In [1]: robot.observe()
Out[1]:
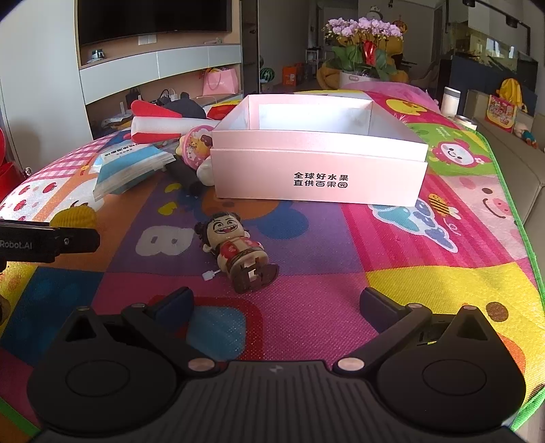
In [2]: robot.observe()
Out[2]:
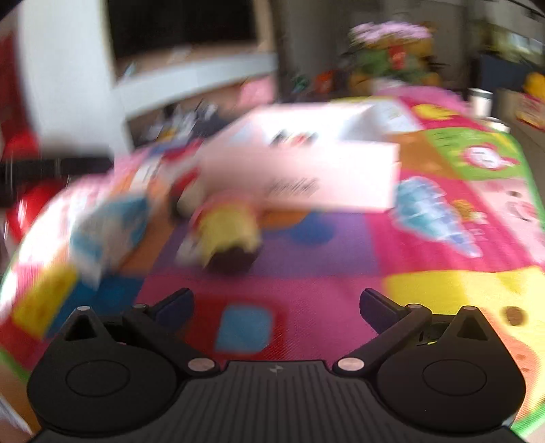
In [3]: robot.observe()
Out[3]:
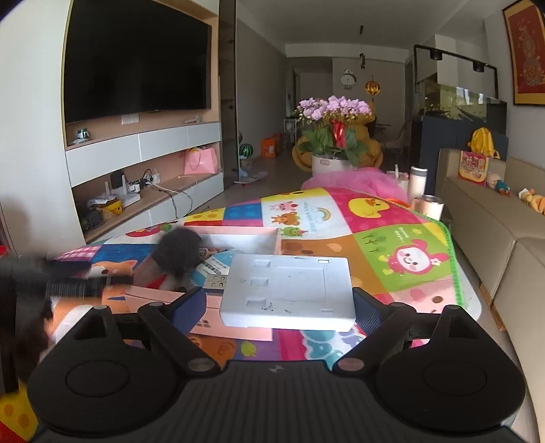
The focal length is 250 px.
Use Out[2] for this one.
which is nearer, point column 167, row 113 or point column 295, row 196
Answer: point column 295, row 196
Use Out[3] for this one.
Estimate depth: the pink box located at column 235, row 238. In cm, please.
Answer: 43.5
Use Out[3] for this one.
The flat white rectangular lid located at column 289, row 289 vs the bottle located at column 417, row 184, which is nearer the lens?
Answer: flat white rectangular lid
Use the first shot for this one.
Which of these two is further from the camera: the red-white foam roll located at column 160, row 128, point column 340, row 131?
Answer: point column 340, row 131
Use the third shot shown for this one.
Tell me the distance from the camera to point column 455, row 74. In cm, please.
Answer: 232.1
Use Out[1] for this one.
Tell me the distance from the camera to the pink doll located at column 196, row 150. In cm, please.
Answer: 27.4
